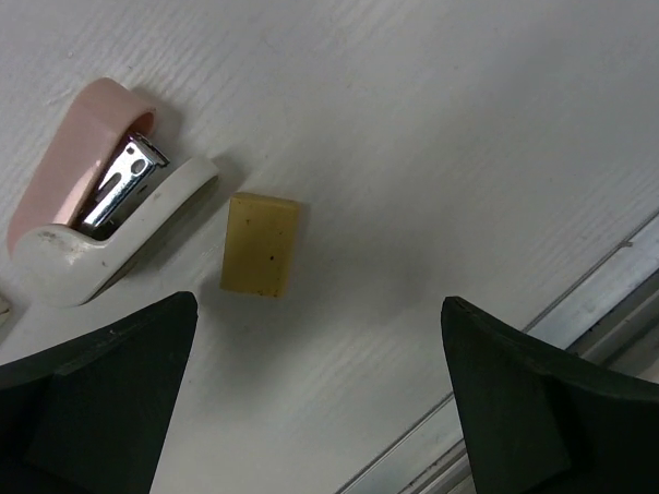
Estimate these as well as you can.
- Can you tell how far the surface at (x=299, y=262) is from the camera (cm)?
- 15.3 cm
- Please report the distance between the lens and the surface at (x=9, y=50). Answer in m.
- 0.131 m
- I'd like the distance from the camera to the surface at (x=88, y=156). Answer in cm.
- 11.9 cm
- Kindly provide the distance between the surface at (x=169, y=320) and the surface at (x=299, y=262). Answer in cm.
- 4.8 cm
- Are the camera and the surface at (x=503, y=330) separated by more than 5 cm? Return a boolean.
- True
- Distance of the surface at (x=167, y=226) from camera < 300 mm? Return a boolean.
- True
